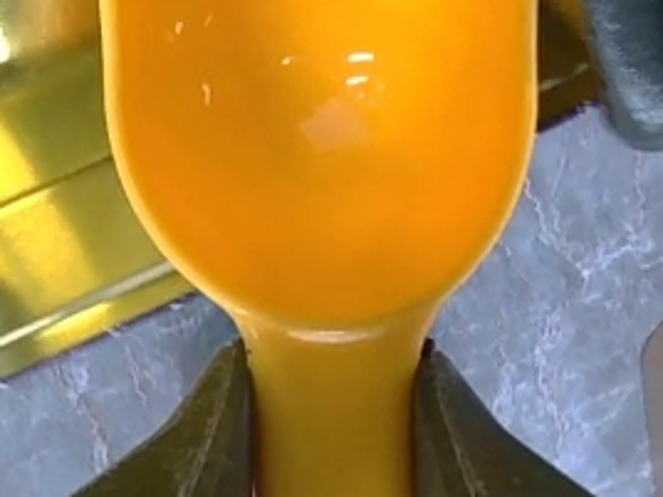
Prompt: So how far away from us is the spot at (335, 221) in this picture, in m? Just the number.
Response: 0.120

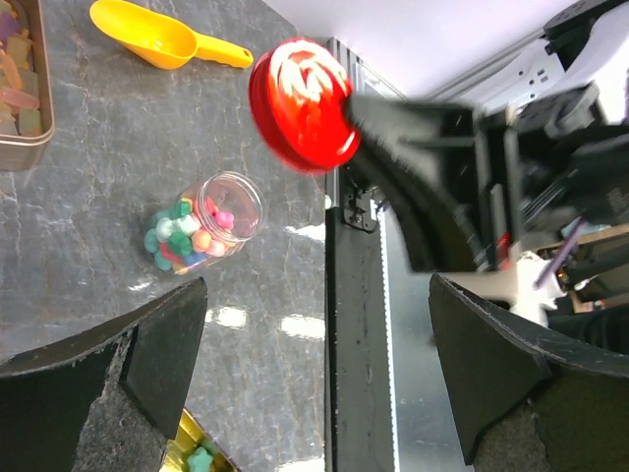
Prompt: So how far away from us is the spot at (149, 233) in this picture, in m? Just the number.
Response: 0.380

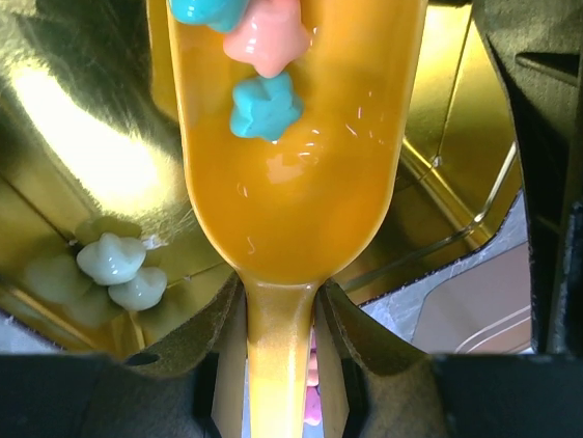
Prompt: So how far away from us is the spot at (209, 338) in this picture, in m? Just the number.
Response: 0.086

